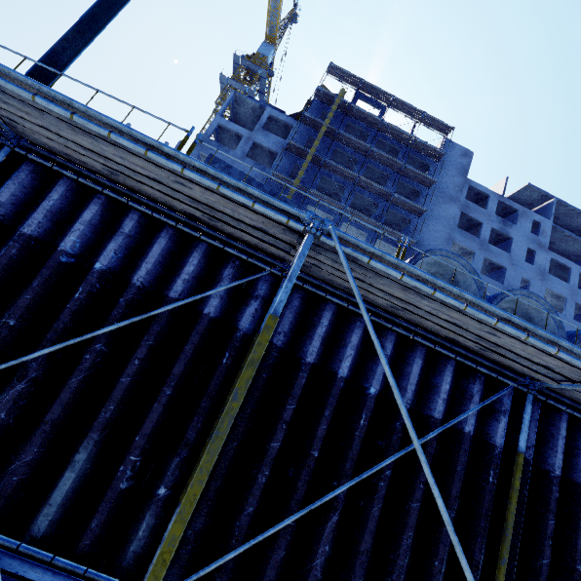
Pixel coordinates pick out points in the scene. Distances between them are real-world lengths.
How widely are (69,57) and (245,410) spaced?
22.5ft

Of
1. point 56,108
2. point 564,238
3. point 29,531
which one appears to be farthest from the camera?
point 564,238

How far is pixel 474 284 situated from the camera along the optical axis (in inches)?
224

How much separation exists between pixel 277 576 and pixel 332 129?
35852 millimetres

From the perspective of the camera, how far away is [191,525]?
3.59 meters

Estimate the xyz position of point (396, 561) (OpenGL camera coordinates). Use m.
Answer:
(1.31, -3.34, -3.85)

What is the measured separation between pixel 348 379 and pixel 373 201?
32067 mm

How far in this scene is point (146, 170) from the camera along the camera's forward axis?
3521 mm

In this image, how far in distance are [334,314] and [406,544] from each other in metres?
3.00

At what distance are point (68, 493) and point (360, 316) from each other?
404cm

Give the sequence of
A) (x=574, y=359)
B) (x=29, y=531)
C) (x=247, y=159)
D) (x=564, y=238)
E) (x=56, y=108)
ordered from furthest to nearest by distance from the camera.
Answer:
(x=564, y=238), (x=247, y=159), (x=29, y=531), (x=574, y=359), (x=56, y=108)

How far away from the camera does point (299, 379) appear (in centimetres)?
417

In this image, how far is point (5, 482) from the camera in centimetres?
341

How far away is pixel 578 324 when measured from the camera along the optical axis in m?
34.0

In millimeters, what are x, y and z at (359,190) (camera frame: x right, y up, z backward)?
(7428, 10761, -33229)

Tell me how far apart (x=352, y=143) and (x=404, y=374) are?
34.1m

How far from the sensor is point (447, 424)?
428cm

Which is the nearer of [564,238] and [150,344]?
[150,344]

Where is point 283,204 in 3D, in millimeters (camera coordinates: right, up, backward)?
(-65, 809, -2910)

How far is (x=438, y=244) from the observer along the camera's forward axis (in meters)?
33.4

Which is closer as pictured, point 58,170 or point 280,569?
point 280,569

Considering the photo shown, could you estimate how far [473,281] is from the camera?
224 inches

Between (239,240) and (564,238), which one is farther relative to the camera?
(564,238)
